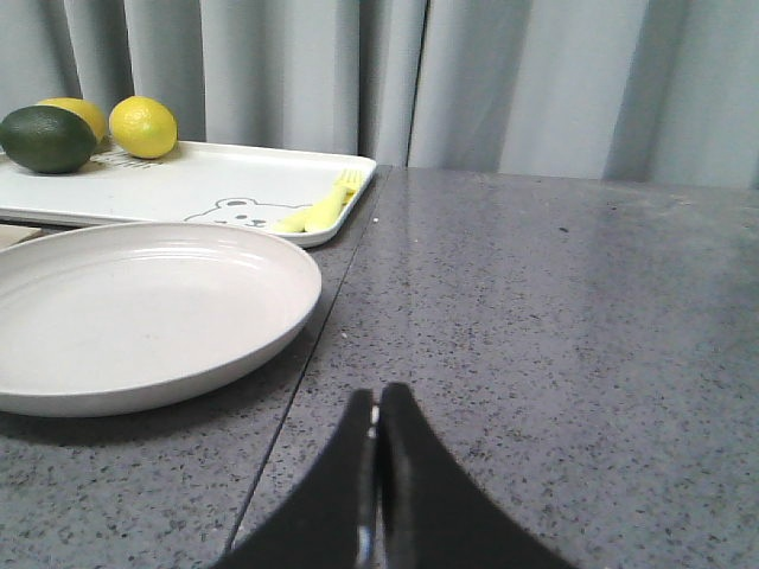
How much more forward travel do the fingers need to be level with the plate at x=127, y=317 in centimeters?
20.1 centimeters.
How far to the left or right of where the gripper is pointing is the plate at x=127, y=317 in centimeters?
Roughly 14.4 centimeters to the left.
